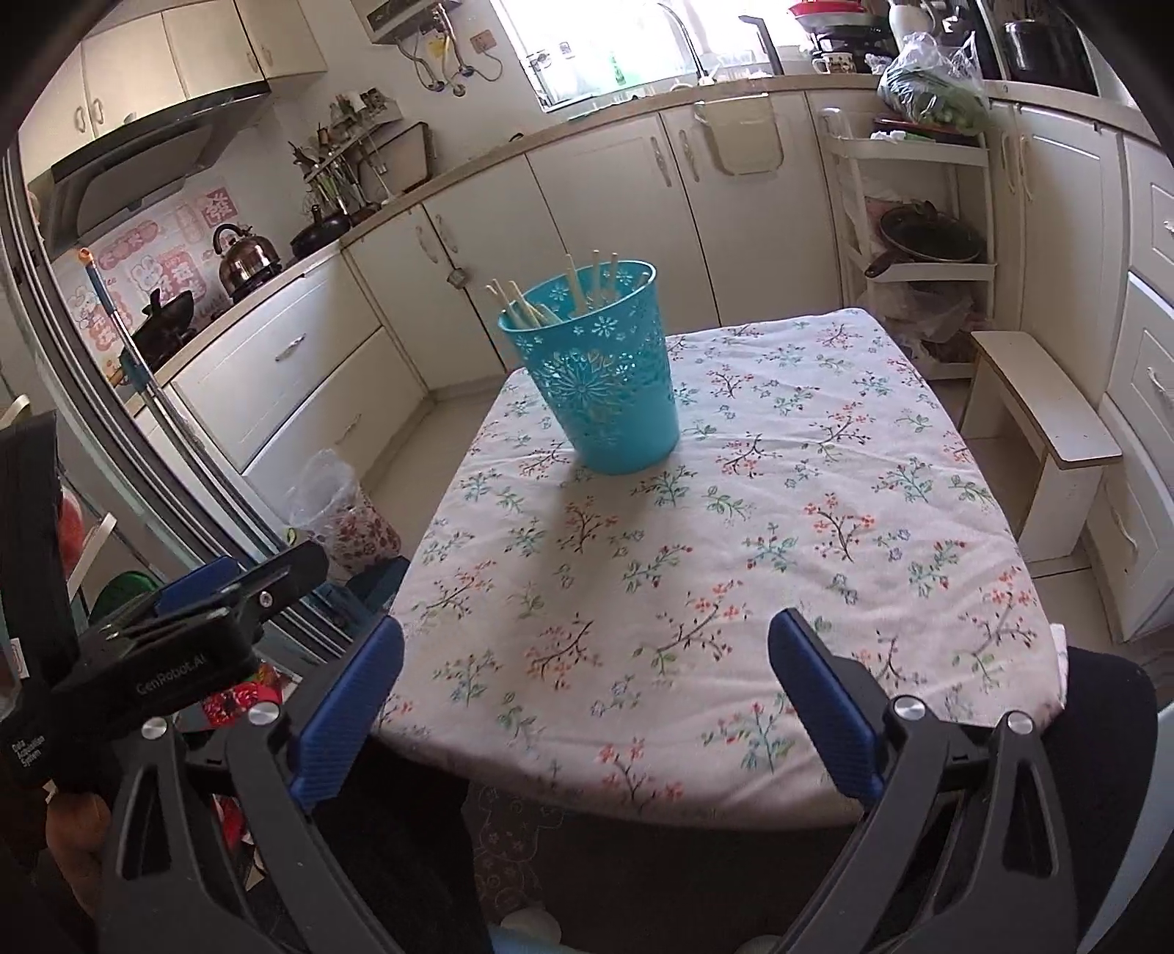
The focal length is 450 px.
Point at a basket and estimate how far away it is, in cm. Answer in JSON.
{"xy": [601, 365], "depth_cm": 32.1}
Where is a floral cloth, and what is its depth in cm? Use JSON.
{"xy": [585, 621], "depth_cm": 30.7}
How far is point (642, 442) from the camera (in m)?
0.383
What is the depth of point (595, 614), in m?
0.309
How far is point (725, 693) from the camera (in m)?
0.233
